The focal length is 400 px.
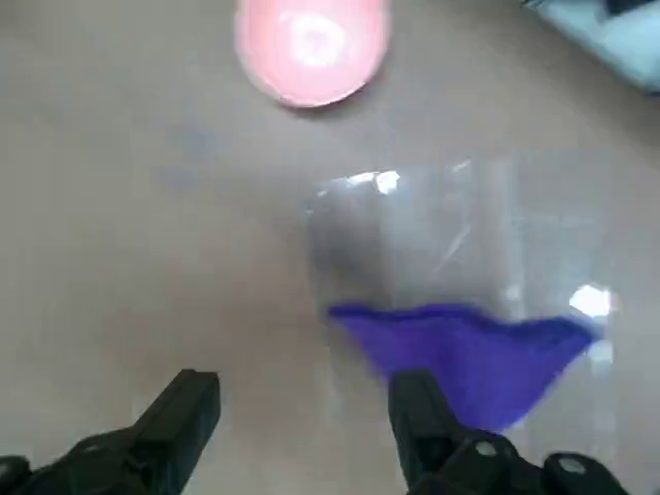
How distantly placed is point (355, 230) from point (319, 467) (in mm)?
310

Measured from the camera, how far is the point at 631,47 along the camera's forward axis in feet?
1.347

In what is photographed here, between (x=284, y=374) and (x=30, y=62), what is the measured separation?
450mm

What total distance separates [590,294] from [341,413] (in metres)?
0.328

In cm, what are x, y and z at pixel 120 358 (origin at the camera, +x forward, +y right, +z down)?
(49.0, -26.4, 13.2)

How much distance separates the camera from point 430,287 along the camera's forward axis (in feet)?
1.524

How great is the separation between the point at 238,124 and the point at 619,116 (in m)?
0.410

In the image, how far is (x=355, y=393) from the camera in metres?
0.490

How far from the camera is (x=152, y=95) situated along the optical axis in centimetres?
43.2

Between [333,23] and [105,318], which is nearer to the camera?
[333,23]

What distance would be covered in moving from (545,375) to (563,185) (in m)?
0.224

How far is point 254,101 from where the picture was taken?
431 mm

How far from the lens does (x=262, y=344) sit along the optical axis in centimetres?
48.2

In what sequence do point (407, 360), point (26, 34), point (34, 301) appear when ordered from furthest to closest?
point (34, 301) → point (26, 34) → point (407, 360)

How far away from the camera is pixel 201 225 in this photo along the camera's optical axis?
45.7cm

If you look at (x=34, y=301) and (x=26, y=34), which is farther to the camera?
(x=34, y=301)

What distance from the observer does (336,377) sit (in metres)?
0.487

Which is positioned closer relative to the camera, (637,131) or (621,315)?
(637,131)

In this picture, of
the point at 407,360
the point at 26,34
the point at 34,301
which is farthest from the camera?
the point at 34,301

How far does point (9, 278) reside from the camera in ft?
1.558

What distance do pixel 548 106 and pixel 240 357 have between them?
45.0cm

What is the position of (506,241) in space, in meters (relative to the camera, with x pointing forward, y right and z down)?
(0.452, 0.197, -0.011)

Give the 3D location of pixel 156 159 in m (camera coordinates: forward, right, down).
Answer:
(0.445, -0.198, -0.104)
